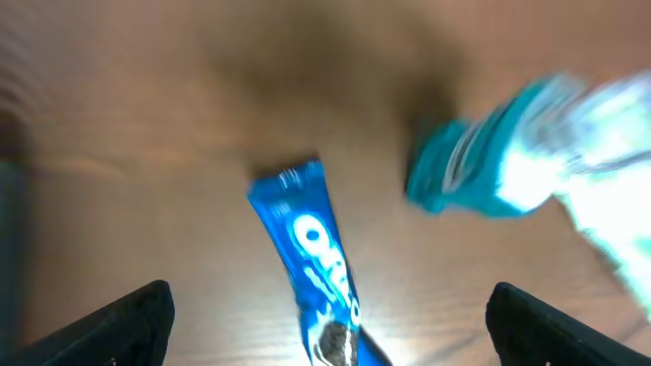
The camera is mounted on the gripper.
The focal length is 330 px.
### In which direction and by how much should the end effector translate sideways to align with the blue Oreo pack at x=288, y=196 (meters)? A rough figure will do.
0.03 m left

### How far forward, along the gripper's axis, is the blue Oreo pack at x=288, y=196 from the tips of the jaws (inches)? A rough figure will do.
Around 6 in

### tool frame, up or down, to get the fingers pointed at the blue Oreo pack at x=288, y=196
Down

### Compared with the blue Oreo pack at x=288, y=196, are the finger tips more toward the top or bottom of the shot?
Bottom

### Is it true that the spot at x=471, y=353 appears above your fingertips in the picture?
No

